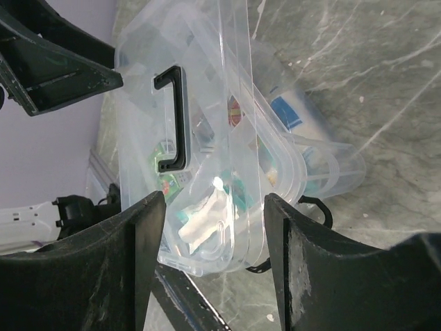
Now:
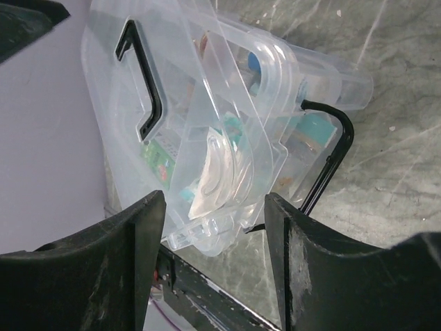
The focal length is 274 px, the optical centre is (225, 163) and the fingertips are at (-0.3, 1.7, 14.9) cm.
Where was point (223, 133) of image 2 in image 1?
[229, 193]
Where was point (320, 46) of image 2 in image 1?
[335, 118]
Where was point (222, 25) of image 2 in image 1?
[257, 114]
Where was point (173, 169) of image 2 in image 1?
[177, 193]
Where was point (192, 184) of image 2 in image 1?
[188, 208]
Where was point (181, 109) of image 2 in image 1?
[200, 154]
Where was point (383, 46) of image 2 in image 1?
[384, 148]
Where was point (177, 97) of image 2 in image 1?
[201, 145]
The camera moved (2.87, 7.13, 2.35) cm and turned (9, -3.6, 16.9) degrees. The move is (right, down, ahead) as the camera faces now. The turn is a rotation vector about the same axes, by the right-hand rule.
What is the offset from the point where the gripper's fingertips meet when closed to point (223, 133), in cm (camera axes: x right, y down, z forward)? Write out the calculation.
Match in image 1: (229, 193)
Lens distortion: small
Without the rotation = (229, 193) rotated by (-9, 3.6, -16.9) degrees = (262, 232)
Disparity in y = 232 − 133 = 99 px
Pixels from centre = 232 − 163 = 69 px
Depth = (focal length × move down − pixels from centre × move ahead) ÷ disparity = (274 × 7.13 − 69 × 2.35) ÷ 99 = (1953.62 − 162.15) ÷ 99 = 1791.47 ÷ 99 = 18.1 cm
Right of the camera = (x − centre x) × depth ÷ focal length = (223 − 225) × 18.1 ÷ 274 = -0.1 cm
Down from the camera = (y − centre y) × depth ÷ focal length = (133 − 163) × 18.1 ÷ 274 = -2.0 cm
From the fingertips = (right, down, depth) − fingertips = (-0.1, -2.0, 18.1) − (-0.3, 1.7, 14.9) = (0.2, -3.7, 3.2) cm
Would the fingertips close on that exact spot? no
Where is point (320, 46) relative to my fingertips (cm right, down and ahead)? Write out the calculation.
Match in image 1: (335, 118)
Lens distortion: small
Without the rotation = (335, 118) rotated by (-9, 3.6, -16.9) degrees = (341, 128)
Disparity in y = 128 − 46 = 82 px
Pixels from centre = 128 − 163 = -35 px
Depth = (focal length × move down − pixels from centre × move ahead) ÷ disparity = (274 × 7.13 − (-35) × 2.35) ÷ 82 = (1953.62 − (-82.25)) ÷ 82 = 2035.87 ÷ 82 = 24.8 cm
Right of the camera = (x − centre x) × depth ÷ focal length = (320 − 225) × 24.8 ÷ 274 = 8.6 cm
Down from the camera = (y − centre y) × depth ÷ focal length = (46 − 163) × 24.8 ÷ 274 = -10.6 cm
From the fingertips = (right, down, depth) − fingertips = (8.6, -10.6, 24.8) − (-0.3, 1.7, 14.9) = (8.9, -12.3, 9.9) cm
Would the fingertips close on that exact spot? no
